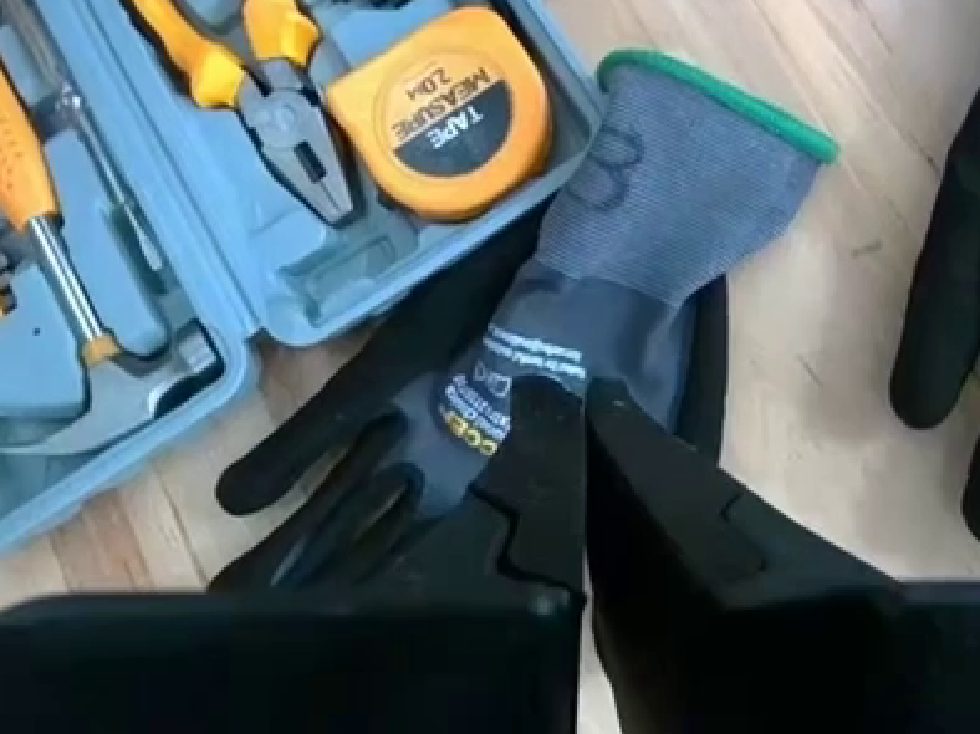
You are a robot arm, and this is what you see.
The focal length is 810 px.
For my lab report, what is the width of the tape measure at 443,108?
=> Roughly 0.057m.
Depth to the grey-blue plastic tool case at 249,272, please.
=> Roughly 0.247m.
For the log: distance between the tape measure at 443,108 and the grey-blue plastic tool case at 249,272?
=> Roughly 0.078m.
